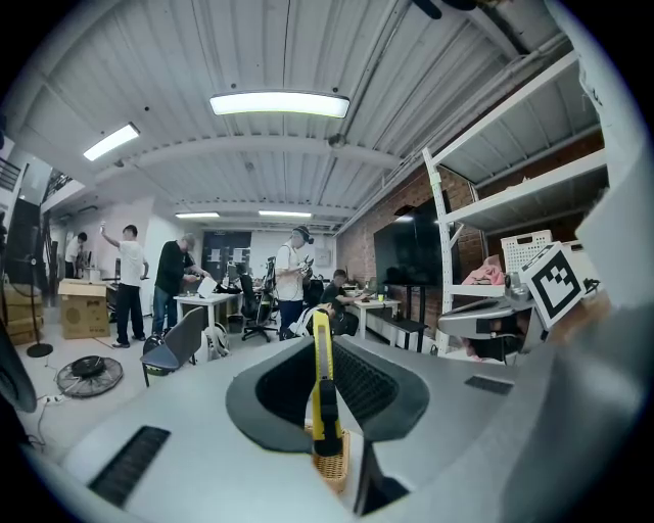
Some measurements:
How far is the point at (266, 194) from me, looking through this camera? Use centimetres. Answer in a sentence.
The depth of the point at (266, 194) is 322.1 centimetres.
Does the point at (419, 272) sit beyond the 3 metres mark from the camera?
no
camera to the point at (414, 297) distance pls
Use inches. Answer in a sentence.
Measured from the camera, the point at (414, 297) is 71.2 inches away.
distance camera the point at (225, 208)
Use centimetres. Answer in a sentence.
The point at (225, 208) appears at a camera distance of 333.9 centimetres.
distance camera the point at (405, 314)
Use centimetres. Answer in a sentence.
The camera is separated from the point at (405, 314) by 187.8 centimetres.
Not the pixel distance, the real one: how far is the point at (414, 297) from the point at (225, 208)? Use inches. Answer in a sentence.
The distance separating the point at (414, 297) and the point at (225, 208) is roughly 170.2 inches.
